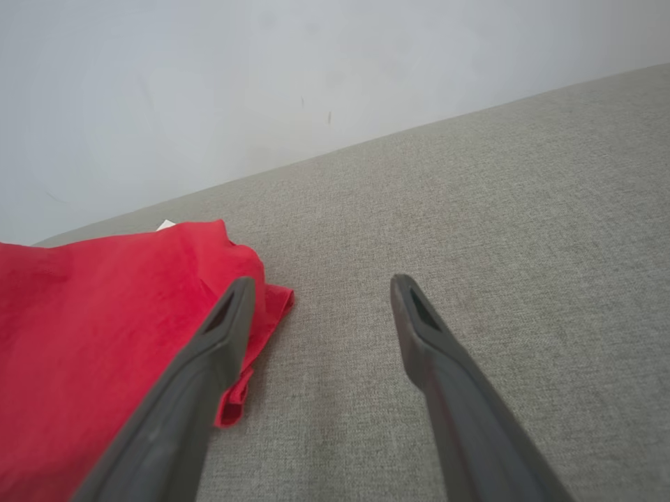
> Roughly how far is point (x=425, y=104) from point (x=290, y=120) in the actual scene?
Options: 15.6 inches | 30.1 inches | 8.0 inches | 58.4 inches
8.0 inches
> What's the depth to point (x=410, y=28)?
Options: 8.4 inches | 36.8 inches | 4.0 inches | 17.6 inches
17.6 inches
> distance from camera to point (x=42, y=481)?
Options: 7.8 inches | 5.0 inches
5.0 inches
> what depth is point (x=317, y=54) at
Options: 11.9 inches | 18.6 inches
18.6 inches
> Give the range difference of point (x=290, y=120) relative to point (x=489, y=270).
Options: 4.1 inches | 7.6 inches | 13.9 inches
13.9 inches
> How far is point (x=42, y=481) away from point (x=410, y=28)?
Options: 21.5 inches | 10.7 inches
21.5 inches
